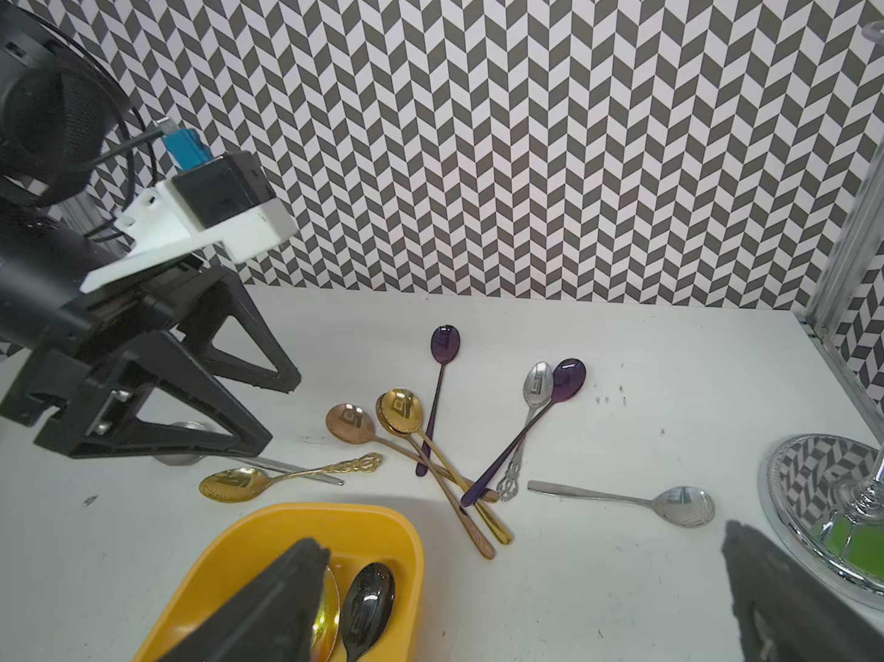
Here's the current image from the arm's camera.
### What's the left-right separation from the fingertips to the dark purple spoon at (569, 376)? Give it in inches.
Right 3.4 inches.

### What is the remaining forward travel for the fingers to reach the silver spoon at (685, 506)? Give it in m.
0.203 metres.

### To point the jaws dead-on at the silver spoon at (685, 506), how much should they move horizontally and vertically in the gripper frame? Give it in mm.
Right 173 millimetres, then down 230 millimetres.

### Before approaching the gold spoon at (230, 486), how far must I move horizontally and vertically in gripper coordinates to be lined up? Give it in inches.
Left 10.2 inches, then down 8.9 inches.

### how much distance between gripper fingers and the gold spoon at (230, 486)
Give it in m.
0.407 metres.

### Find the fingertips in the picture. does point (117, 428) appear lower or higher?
Higher.

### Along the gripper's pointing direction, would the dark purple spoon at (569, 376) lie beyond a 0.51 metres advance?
No.

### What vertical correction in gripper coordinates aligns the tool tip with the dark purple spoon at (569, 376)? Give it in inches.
Down 7.7 inches.

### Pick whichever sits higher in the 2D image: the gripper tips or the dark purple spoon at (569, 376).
The dark purple spoon at (569, 376).

